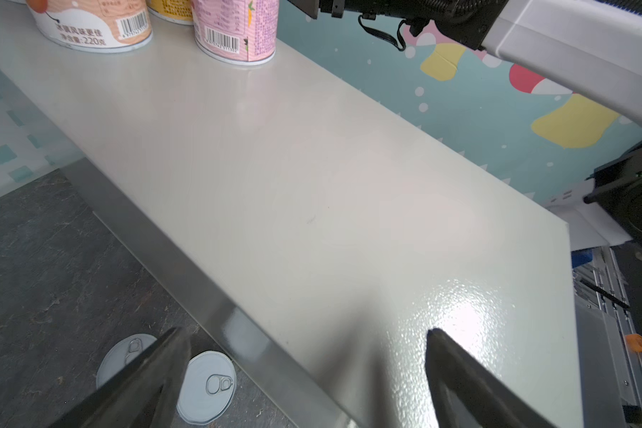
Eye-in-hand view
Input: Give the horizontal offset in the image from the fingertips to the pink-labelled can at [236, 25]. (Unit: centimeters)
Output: 5.1 cm to the left
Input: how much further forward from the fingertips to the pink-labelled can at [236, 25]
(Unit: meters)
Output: 0.170 m
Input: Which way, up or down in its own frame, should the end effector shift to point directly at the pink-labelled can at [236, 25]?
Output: up
